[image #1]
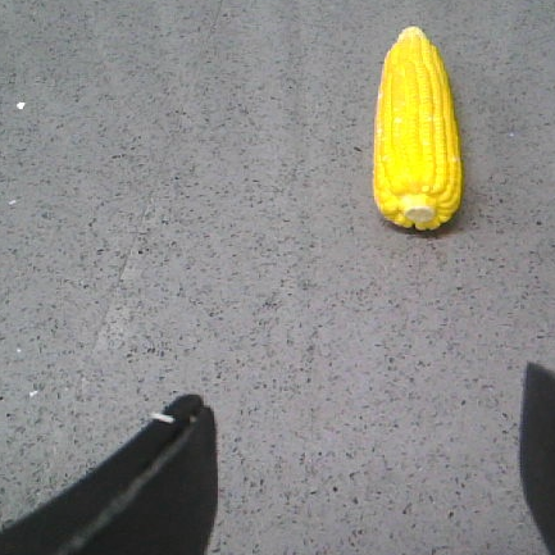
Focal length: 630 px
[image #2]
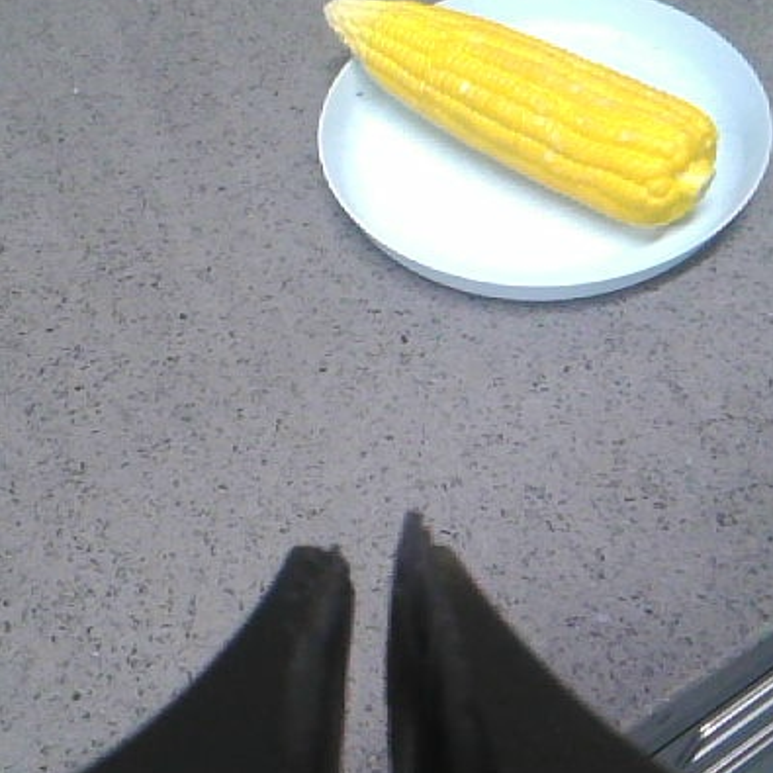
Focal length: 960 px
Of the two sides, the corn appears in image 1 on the right.
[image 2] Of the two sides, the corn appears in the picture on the right.
